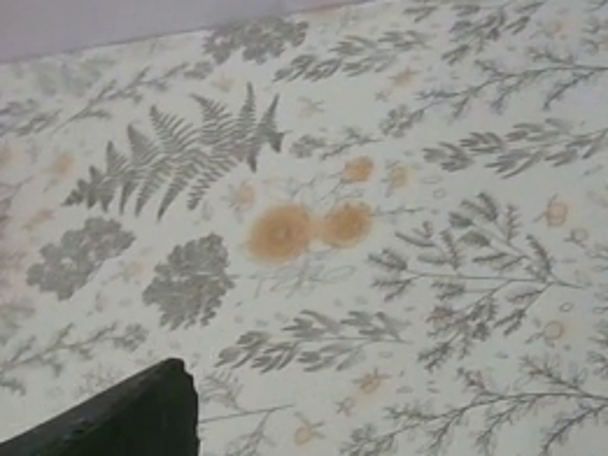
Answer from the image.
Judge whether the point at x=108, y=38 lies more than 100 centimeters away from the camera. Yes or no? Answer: no
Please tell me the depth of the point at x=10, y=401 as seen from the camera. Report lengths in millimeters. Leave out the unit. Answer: 555
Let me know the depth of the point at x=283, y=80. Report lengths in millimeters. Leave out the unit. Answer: 609
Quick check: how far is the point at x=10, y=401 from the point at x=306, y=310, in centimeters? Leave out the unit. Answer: 18.6
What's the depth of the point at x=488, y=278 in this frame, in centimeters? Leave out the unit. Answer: 46.1
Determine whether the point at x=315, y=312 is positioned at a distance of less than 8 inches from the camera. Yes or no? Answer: no
